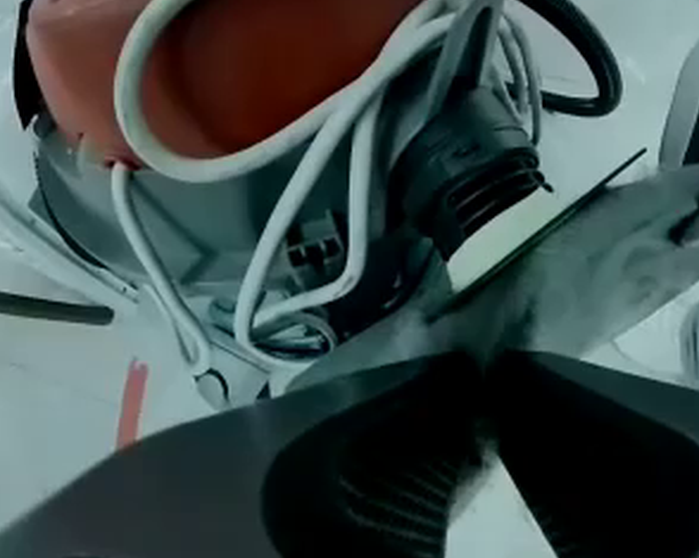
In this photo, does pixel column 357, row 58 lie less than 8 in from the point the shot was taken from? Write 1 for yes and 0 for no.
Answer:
1
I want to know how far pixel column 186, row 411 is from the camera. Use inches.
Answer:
About 17.9 in
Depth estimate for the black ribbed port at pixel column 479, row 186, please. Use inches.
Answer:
About 4.4 in
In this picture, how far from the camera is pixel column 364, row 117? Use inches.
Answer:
About 4.1 in
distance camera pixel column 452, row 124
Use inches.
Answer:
About 4.5 in
